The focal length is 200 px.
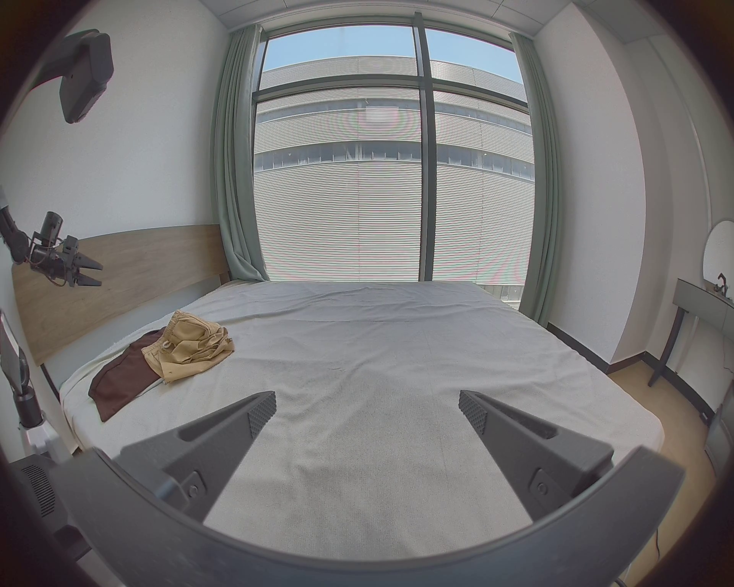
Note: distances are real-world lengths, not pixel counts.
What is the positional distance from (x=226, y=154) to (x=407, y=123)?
1408 mm

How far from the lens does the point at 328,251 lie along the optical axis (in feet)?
4.95

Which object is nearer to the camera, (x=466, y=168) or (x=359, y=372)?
(x=359, y=372)

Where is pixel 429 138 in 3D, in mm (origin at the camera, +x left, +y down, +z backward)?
(-450, -1116, -1159)

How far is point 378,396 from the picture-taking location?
1.391ft

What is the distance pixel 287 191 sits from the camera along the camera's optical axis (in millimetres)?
1357

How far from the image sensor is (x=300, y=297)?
1.10 metres

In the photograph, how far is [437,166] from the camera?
124.3 cm

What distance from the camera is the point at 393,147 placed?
51.13 inches

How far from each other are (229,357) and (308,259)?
42.58 inches

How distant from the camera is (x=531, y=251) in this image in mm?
1295

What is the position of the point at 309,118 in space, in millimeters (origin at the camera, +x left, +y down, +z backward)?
(450, -1376, -1203)

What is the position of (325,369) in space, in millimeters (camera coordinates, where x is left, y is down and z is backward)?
(113, 208, -521)

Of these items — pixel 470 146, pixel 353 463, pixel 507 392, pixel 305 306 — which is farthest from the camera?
pixel 470 146

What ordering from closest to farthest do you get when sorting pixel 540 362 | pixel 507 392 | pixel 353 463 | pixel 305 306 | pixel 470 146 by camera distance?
1. pixel 353 463
2. pixel 507 392
3. pixel 540 362
4. pixel 305 306
5. pixel 470 146

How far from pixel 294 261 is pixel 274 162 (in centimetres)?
81.9

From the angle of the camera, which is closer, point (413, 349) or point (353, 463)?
point (353, 463)

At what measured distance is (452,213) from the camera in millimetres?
1338

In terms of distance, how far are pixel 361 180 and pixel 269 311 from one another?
44.62 inches

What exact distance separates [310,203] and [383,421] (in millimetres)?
1475

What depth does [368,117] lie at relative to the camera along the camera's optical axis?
122.0 cm

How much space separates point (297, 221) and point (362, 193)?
54.4cm

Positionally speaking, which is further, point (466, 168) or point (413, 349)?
point (466, 168)
